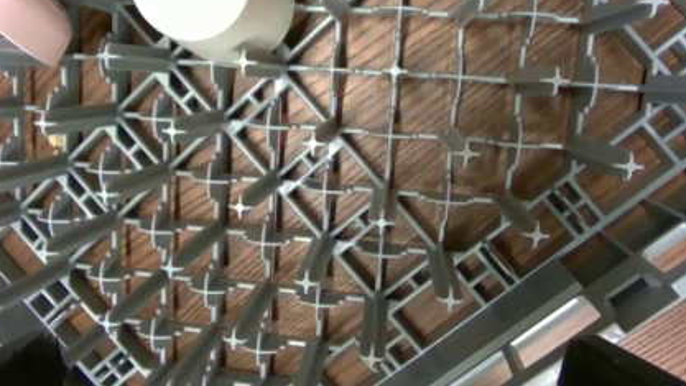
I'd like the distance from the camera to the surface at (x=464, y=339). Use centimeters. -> 34.3
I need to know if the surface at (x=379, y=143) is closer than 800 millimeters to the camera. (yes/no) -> Yes
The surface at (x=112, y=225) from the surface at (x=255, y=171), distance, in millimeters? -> 104
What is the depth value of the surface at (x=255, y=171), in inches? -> 14.1
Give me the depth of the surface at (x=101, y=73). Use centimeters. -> 35.4
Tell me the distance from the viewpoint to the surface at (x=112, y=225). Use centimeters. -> 35.4
